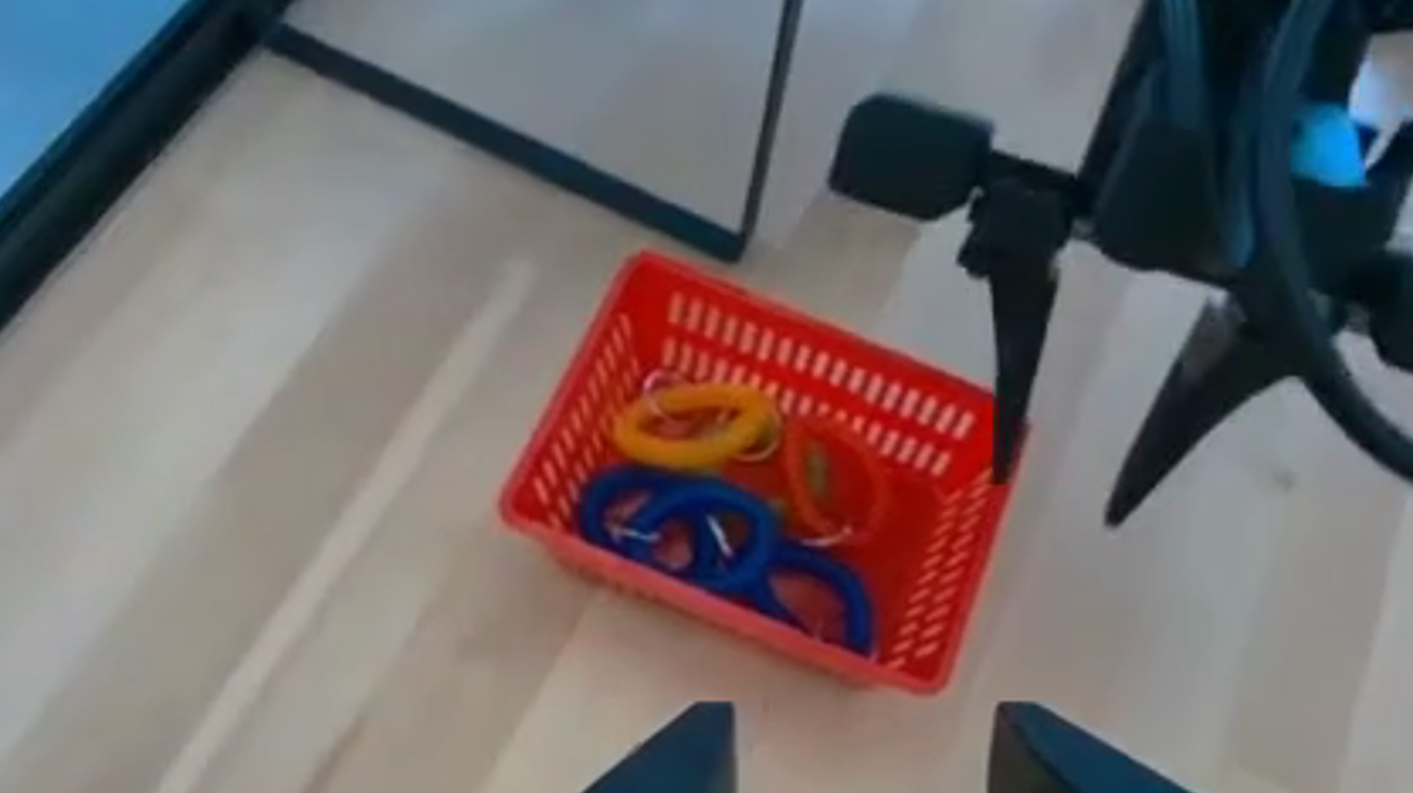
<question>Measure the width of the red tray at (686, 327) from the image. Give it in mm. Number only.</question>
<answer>156</answer>
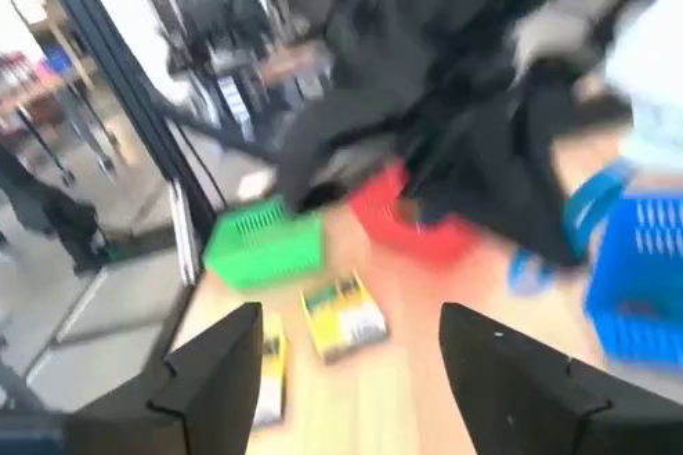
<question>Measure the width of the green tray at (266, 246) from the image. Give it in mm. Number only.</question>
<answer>155</answer>
